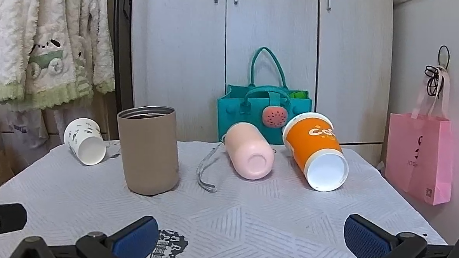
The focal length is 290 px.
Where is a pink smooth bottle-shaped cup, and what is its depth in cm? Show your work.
Location: (249, 150)
Endpoints: (231, 164), (265, 139)
Apparent size = √((265 − 231)² + (164 − 139)²) = 42 px
Actual size ≈ 5.8 cm
Depth = focal length × actual size / apparent size = 290 × 5.8 / 42 = 40.0 cm
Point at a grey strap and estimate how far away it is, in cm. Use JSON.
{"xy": [199, 172], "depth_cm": 42.6}
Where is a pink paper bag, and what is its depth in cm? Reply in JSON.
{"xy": [420, 156], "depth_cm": 82.4}
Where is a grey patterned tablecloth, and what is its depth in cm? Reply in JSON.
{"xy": [255, 233], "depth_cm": 28.8}
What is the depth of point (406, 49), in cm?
101.2
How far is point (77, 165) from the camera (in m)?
0.429
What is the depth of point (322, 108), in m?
1.123
